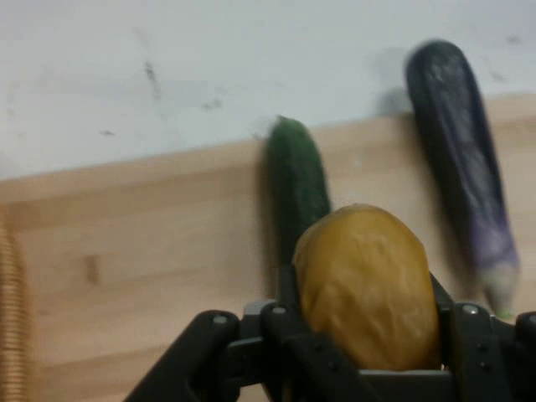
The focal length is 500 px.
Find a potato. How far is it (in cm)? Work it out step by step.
Location: (368, 286)
Endpoints: (299, 301), (430, 281)
Span in the image = √((430 - 299)² + (301 - 281)²) = 133 px
Real span ≈ 3.9 cm
Distance from the camera = focal length × real span / span in the image = 500 × 3.9 / 133 = 14.7 cm
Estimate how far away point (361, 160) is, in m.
0.362
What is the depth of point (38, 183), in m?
0.368
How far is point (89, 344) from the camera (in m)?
0.328
